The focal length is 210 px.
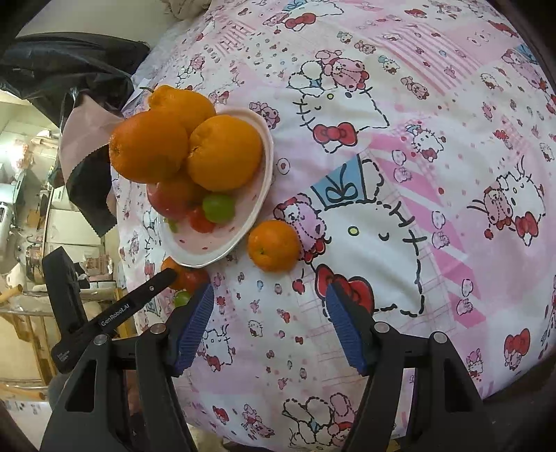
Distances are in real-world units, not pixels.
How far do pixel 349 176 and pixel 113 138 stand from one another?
0.209 metres

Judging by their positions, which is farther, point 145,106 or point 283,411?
point 145,106

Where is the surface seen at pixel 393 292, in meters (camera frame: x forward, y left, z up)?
(0.131, -0.090, -0.044)

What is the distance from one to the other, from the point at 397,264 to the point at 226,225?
0.176m

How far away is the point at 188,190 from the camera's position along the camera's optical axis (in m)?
0.225

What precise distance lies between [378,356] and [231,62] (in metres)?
0.413

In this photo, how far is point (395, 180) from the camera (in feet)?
0.457

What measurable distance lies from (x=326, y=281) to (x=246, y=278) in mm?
82

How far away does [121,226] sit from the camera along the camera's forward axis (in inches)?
16.66

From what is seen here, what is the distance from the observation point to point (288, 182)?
0.200 metres

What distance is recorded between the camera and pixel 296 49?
0.205 metres

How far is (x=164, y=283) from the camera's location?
0.215m

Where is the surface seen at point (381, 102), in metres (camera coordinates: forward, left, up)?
(0.149, -0.102, 0.117)

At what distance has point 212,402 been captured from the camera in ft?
0.682

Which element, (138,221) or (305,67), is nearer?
(305,67)

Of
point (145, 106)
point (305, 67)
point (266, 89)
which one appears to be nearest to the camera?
point (305, 67)

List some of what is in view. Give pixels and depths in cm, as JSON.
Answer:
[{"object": "loose tangerine", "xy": [274, 245], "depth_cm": 16.8}, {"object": "table", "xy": [434, 195], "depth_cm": 12.0}]

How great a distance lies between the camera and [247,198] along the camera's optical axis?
0.225 m
